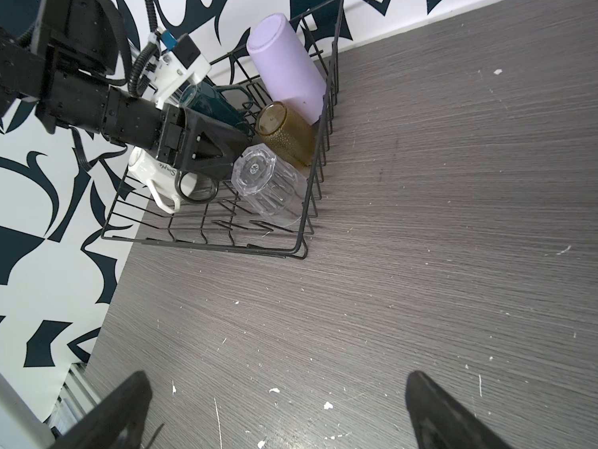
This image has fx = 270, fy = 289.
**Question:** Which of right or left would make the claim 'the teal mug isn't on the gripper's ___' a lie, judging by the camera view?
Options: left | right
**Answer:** left

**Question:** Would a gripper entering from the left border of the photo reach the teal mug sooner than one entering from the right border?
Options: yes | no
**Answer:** yes

